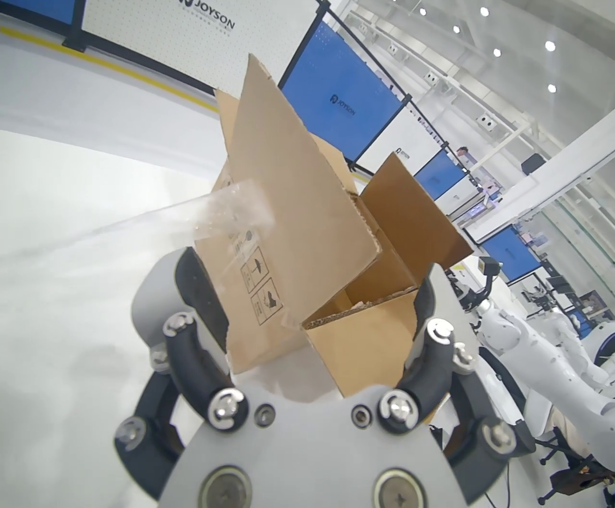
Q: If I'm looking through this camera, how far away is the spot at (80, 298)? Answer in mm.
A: Approximately 244 mm.
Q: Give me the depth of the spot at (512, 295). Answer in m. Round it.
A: Approximately 1.77 m.
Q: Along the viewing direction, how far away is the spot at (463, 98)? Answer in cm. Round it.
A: Approximately 496 cm.
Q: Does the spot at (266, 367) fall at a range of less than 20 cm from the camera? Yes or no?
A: No.
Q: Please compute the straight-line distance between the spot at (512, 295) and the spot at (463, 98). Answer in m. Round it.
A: Approximately 5.32 m.
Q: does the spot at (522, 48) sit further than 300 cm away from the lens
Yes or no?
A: Yes.
